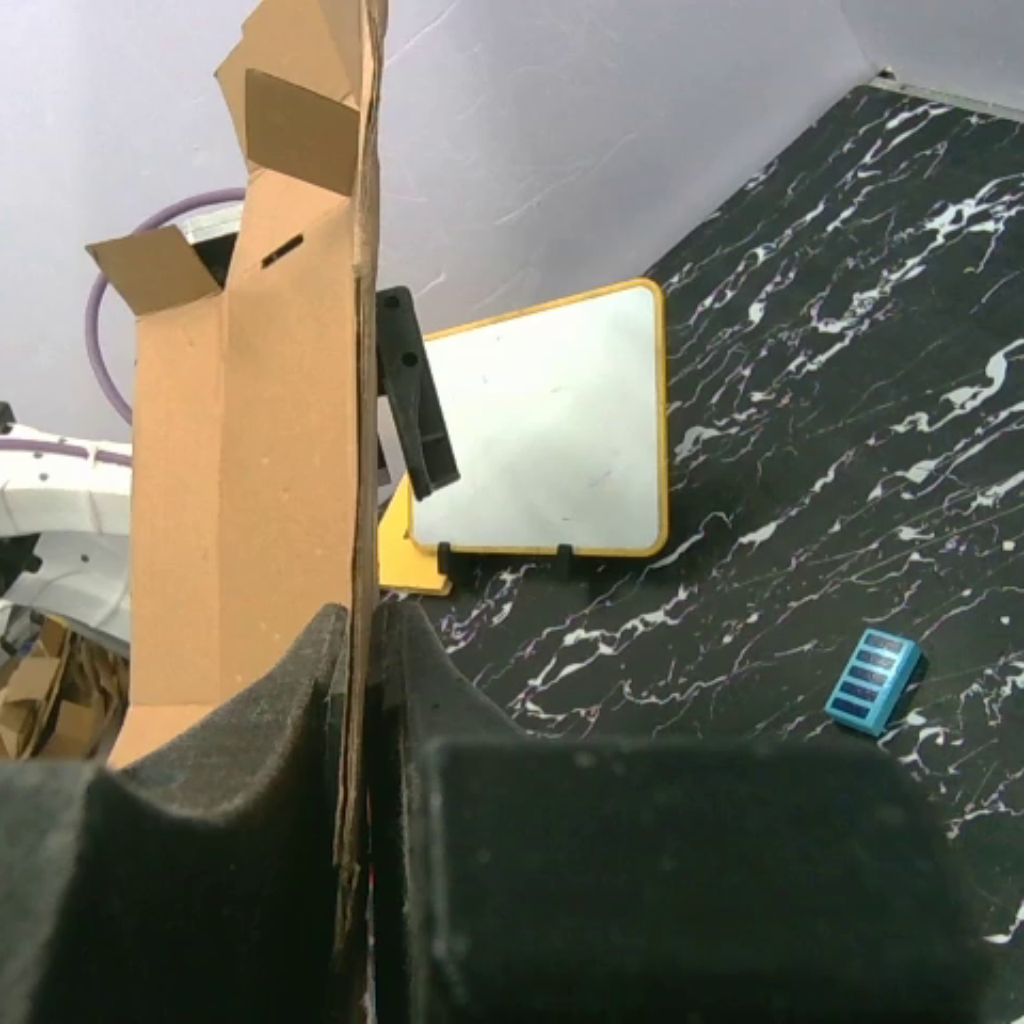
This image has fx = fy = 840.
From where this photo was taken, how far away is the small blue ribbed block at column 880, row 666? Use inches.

approx. 18.9 in

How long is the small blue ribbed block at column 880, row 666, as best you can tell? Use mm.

approx. 58 mm

